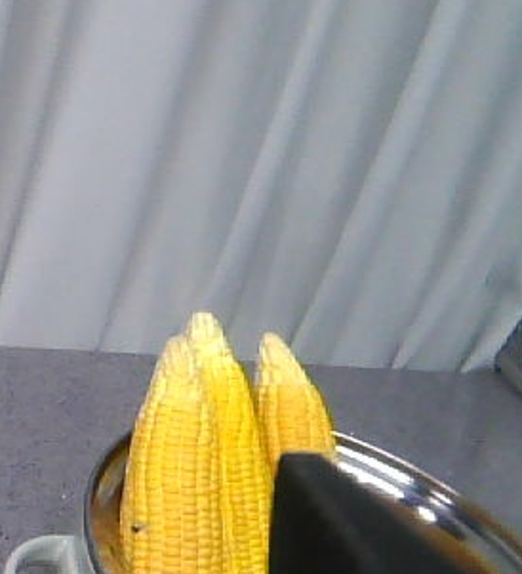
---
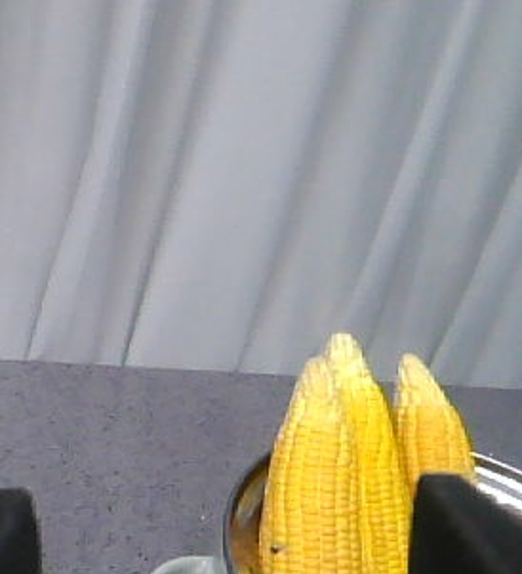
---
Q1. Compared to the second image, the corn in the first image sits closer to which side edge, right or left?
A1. Left

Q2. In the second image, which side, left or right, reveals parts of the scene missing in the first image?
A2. Left

